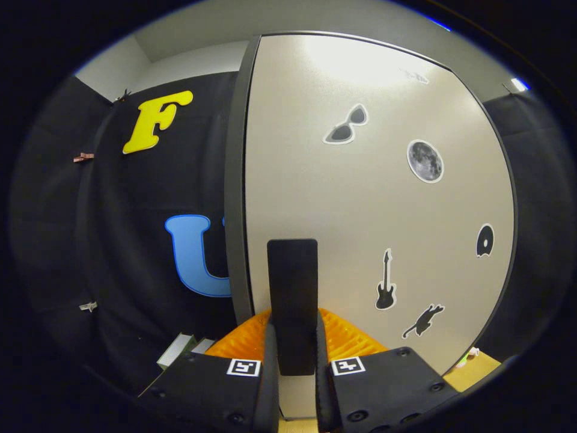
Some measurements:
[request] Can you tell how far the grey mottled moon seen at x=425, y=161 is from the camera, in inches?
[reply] 5.7 inches
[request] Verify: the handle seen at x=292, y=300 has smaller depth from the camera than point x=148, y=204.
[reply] yes
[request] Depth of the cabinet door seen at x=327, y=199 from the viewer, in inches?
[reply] 5.7 inches
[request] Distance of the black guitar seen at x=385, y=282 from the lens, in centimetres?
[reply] 14.2 centimetres
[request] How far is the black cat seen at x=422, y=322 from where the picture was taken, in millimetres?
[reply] 140 millimetres
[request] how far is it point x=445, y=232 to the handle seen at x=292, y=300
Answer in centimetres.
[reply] 15.7 centimetres
